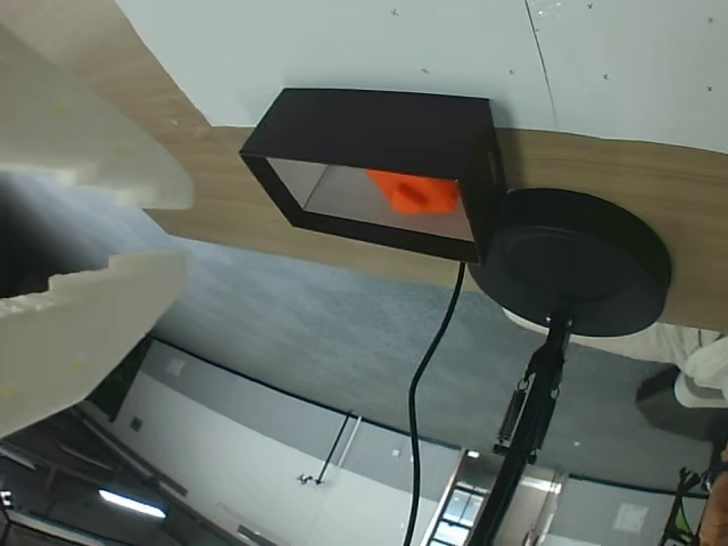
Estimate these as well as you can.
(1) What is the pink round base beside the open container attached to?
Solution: The round base is black, not pink, and it is attached to a black arm or stand.
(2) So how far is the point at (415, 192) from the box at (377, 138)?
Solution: 50 mm
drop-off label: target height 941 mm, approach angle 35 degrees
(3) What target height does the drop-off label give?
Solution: The label gives a target height of 941 mm.
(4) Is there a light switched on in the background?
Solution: Yes, a bright light is on in the background.
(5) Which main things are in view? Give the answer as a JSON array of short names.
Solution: ["open black box", "orange object", "round black base", "black arm", "black cable", "pale gripper jaws", "wooden surface", "white sheet", "ceiling light"]
